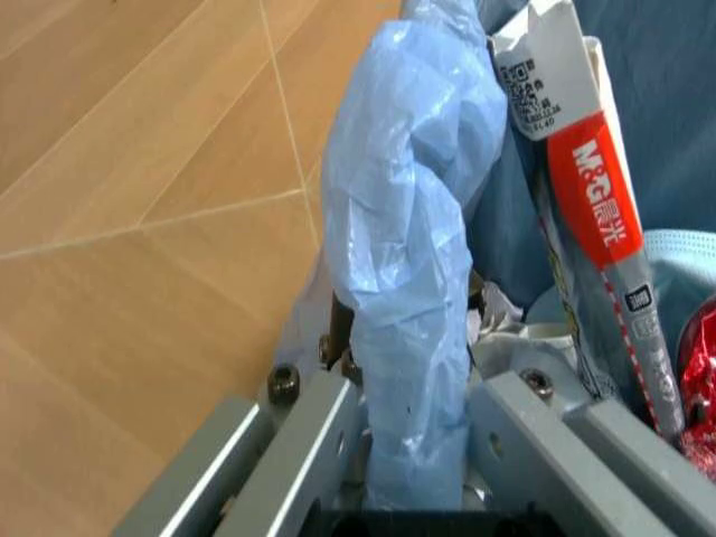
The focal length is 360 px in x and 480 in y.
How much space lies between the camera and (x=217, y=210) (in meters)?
0.46

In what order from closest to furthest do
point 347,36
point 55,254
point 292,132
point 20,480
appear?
point 20,480
point 55,254
point 292,132
point 347,36

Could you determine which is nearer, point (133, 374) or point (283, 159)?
point (133, 374)

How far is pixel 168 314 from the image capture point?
1.316 feet

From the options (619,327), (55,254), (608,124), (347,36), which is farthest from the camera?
(347,36)

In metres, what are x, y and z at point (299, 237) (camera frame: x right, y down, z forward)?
(-0.071, -0.030, 0.461)

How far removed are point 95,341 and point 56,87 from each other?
0.30m

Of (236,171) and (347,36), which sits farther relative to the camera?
(347,36)

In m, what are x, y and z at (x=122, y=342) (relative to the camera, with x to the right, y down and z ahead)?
(-0.249, 0.059, 0.383)

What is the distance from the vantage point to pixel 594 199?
0.10 meters

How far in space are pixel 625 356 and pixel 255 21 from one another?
634 mm

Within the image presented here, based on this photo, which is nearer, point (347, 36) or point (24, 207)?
point (24, 207)

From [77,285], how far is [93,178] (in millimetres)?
114

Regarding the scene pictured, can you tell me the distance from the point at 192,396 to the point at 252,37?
43.6 cm

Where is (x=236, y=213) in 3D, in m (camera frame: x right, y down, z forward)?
(-0.152, -0.054, 0.461)

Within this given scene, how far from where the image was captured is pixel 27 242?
1.339 ft

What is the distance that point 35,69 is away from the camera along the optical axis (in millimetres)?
498

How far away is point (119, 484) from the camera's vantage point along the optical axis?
0.35 metres

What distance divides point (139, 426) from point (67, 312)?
0.420 feet

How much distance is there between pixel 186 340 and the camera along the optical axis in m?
0.39

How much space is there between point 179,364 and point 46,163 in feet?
0.90

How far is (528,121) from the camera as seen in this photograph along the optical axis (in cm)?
10.5

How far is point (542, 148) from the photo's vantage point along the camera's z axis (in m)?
0.11
